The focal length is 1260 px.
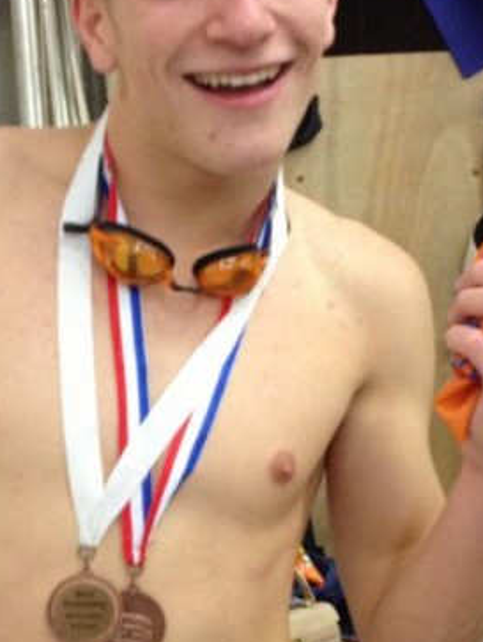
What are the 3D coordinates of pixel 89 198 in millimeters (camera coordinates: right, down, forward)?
(-131, -104, 1090)

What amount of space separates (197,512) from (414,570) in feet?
0.65

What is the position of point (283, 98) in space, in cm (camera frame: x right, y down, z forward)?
(3, -18, 103)

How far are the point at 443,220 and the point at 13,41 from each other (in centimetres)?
94

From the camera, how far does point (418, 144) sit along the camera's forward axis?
261cm

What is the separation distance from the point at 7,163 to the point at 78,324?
0.55ft

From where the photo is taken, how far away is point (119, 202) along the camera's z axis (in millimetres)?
1105

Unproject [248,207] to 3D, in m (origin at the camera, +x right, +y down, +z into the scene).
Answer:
(0.01, -0.10, 1.12)

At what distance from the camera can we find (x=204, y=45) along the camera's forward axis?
3.29 ft

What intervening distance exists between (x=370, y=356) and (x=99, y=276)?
0.26 metres

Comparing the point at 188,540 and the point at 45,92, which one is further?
the point at 45,92

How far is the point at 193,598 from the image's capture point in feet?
3.47

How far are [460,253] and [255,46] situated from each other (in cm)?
170

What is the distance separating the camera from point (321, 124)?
2.61 metres

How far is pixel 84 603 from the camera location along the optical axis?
3.35 ft

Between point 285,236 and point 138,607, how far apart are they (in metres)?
0.36

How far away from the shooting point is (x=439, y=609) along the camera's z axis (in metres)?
1.08

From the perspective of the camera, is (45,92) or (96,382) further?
(45,92)

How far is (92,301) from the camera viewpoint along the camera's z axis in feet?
3.54

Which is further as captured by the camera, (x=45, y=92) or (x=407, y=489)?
(x=45, y=92)

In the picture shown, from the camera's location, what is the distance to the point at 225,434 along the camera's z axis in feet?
3.53
